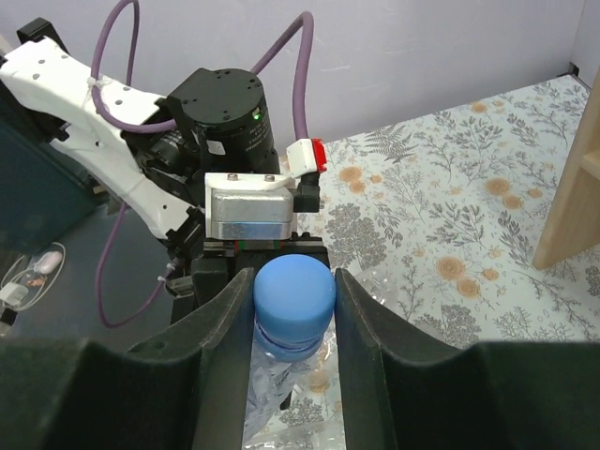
Question: Would you say point <248, 251> or point <510, 146> is farther from the camera?
Answer: Point <510, 146>

Question: distance camera point <214, 386>
Answer in centimeters. Say it as you would aloud.
Answer: Seven centimetres

Question: How far from the camera would you say point <243, 385> is (centimeters)? Say it as you would aloud.
Answer: Eleven centimetres

Question: Estimate, in the real 3D scene, the distance from point <0, 147> to point <243, 385>. Answer in centimeters. Say it as you would aloud.
Answer: Eighty-three centimetres

Question: Less than 100 centimetres from the camera: is that where point <0, 147> is? Answer yes or no.
Answer: Yes

Question: How far away does point <472, 309> sit from the point where this was shot (centimeters)? Say it as you would aloud.
Answer: Fifty centimetres

Question: Looking at this photo, what's the depth of point <78, 325> (centimeters)? Say it as you would aloud.
Answer: Sixty-nine centimetres

Question: How far do you reckon point <472, 309> is from point <78, 325> (centimeters)? Say it as you would aloud.
Answer: Sixty-nine centimetres

